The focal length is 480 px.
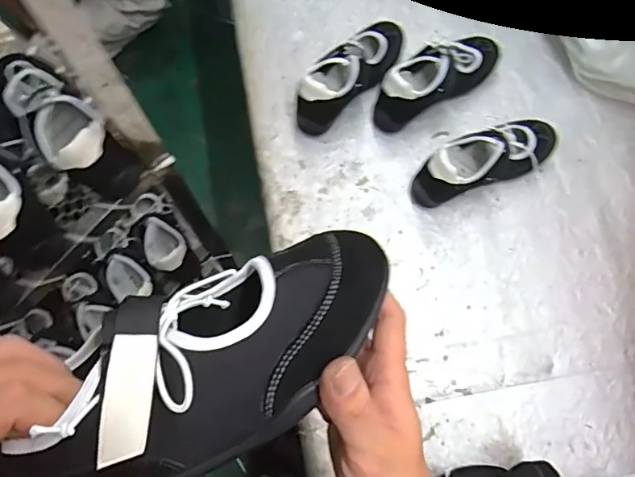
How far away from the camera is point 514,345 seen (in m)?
0.69

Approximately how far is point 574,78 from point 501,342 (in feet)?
1.56

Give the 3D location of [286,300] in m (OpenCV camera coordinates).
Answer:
(-0.016, 0.031, 0.245)

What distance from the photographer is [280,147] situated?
77.5 cm

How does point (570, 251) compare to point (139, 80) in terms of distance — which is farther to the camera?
point (139, 80)

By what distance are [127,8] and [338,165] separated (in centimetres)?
102.8

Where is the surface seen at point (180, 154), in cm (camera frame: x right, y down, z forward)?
(-46.4, -28.6, 162.8)

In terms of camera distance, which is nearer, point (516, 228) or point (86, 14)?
point (516, 228)

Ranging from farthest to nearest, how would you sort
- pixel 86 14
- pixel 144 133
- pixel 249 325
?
1. pixel 86 14
2. pixel 144 133
3. pixel 249 325

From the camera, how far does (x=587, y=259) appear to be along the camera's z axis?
2.380 feet

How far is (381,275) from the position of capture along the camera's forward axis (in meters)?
0.26

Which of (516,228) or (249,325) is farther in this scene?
(516,228)

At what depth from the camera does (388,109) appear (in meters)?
0.75

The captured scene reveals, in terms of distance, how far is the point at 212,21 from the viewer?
1.54m

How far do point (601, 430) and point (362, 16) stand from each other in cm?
74.9

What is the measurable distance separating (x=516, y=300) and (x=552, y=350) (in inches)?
3.26

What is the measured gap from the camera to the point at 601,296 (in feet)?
2.33

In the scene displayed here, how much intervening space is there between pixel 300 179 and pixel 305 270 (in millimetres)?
518

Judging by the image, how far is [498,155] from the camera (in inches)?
26.45

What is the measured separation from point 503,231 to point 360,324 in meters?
0.56

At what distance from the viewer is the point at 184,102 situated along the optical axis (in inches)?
63.20

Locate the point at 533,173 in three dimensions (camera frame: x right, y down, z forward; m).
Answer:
(0.340, -0.102, 0.756)

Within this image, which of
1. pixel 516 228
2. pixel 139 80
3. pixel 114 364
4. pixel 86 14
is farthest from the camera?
pixel 139 80
